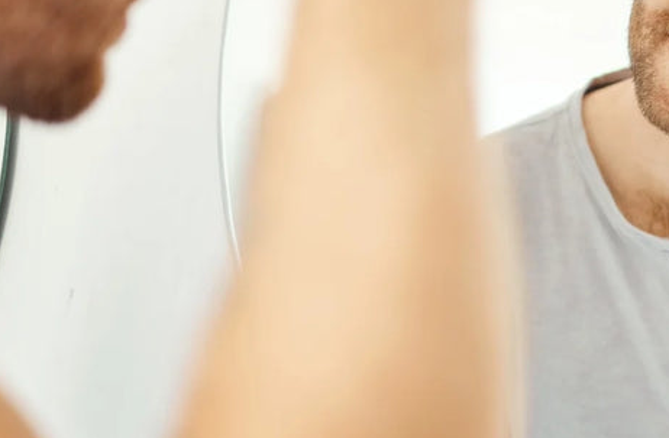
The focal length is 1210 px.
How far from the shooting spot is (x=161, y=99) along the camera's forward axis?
660mm

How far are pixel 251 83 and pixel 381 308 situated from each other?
364 millimetres

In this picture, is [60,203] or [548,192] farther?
[60,203]

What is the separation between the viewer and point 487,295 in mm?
300

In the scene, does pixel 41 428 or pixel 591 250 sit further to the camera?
pixel 41 428

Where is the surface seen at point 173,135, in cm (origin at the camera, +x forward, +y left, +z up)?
(66, 9, 5)

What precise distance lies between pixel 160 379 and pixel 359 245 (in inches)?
15.7

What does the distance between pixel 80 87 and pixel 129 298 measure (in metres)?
0.21

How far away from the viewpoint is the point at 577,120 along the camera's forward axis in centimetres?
51

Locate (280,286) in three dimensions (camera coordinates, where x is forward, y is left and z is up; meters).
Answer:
(0.30, 0.01, -0.02)

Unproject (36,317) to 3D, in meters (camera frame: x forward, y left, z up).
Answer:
(0.68, 0.16, -0.05)

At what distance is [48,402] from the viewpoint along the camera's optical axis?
0.66 metres

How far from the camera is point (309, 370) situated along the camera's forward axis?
0.29 meters

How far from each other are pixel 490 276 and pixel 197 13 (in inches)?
15.0

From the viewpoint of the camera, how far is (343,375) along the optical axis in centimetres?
29

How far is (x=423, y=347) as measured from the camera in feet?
0.94

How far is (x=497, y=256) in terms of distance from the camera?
0.31 meters

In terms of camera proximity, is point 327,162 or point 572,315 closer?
point 327,162

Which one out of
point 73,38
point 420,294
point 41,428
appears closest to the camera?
point 420,294

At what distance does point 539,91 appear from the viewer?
0.52 metres

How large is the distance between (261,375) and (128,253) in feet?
1.31

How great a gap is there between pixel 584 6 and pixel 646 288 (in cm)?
13

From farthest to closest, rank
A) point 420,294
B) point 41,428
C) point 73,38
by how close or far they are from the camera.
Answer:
1. point 41,428
2. point 73,38
3. point 420,294
